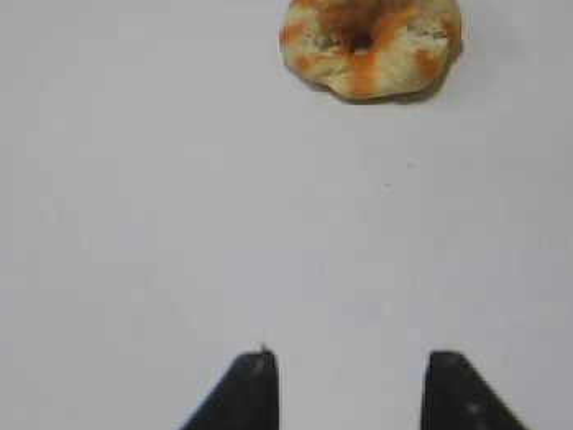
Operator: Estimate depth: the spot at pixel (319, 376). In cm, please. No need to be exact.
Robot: 35 centimeters
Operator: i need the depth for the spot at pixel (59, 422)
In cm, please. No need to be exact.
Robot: 34 centimeters
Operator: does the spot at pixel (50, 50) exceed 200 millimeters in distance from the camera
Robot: yes
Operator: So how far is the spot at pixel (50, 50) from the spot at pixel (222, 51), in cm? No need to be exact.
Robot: 10 centimeters
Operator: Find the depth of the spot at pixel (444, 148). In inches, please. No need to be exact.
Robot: 16 inches
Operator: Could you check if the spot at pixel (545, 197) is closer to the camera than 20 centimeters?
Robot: no
